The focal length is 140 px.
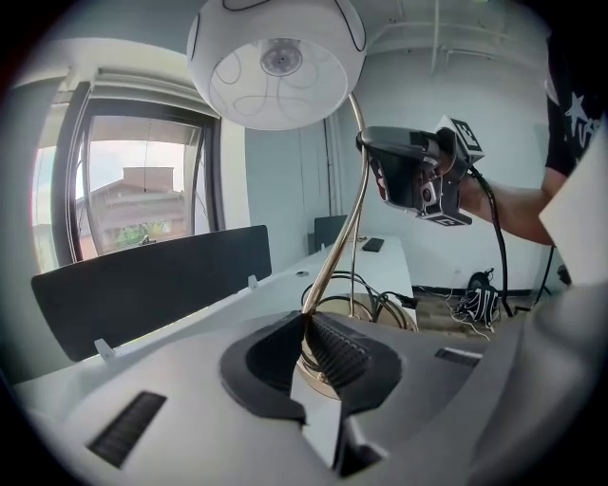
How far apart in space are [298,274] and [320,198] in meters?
0.838

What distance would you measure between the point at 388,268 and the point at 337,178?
1.094m

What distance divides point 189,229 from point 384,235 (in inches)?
72.17

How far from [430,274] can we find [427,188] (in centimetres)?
182.7

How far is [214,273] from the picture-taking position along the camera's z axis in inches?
16.51

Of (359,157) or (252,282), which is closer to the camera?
(252,282)

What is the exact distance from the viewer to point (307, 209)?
1.074m

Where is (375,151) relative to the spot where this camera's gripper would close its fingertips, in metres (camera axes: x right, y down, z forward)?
(0.092, -0.182, 0.059)

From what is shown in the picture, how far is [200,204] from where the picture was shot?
792 millimetres

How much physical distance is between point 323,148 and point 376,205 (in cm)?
85.9

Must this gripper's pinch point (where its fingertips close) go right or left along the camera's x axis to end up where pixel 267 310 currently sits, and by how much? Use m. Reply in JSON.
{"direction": "left", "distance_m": 0.124}

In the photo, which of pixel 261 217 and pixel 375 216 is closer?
pixel 261 217

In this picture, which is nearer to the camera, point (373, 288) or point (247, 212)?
point (373, 288)

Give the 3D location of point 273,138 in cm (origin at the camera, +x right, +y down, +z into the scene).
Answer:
(-17.4, -59.7, 70.1)

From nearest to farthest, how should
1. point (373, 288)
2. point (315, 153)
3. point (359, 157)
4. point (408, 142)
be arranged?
point (408, 142) < point (373, 288) < point (315, 153) < point (359, 157)

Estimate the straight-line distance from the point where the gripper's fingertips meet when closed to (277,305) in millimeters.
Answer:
392

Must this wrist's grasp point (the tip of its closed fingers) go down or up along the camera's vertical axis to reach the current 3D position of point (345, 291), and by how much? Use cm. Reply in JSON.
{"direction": "down", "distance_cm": 13.3}

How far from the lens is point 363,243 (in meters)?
1.203

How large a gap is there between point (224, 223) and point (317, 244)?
0.614m

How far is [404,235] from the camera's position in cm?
143.5

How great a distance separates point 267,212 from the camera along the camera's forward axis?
0.712 metres

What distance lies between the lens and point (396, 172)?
179mm

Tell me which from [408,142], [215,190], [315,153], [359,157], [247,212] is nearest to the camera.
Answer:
[408,142]

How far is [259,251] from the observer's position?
1.918ft

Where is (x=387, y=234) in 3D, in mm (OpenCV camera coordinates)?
(964, -92, 1526)

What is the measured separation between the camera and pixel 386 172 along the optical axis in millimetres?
183

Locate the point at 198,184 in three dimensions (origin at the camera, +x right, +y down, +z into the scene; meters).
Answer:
(-0.684, -0.378, 0.769)
